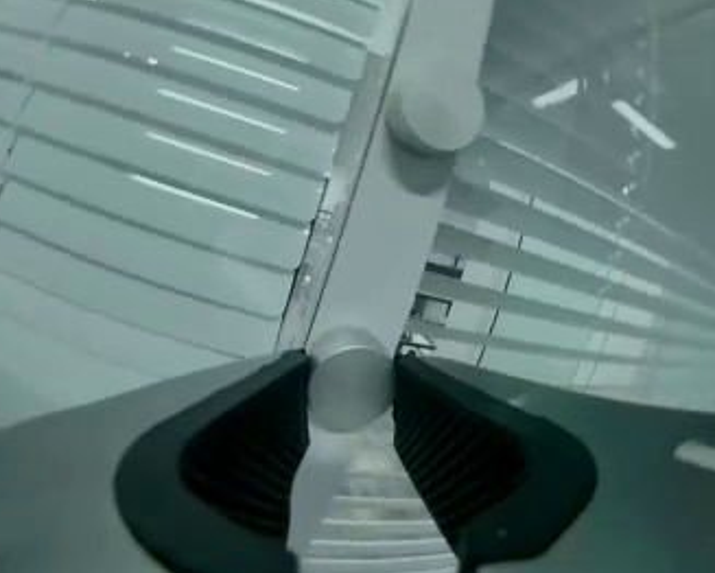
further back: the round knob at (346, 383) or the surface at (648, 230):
The surface at (648, 230)
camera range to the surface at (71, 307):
11 cm
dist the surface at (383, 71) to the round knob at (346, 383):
11 cm
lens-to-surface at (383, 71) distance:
10 cm
